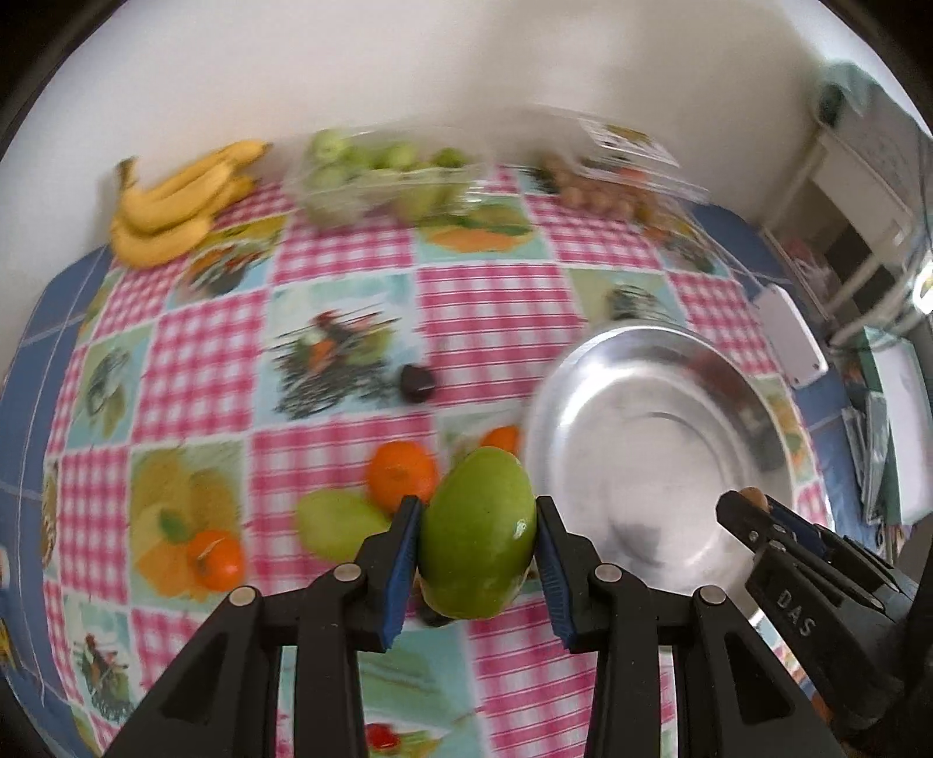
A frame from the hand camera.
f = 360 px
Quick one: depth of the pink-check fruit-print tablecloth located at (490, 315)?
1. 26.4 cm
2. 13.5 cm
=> 1. 26.4 cm
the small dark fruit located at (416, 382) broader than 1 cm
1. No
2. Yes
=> 2. Yes
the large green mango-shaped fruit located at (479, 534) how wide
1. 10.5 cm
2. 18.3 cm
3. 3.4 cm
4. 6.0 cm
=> 3. 3.4 cm
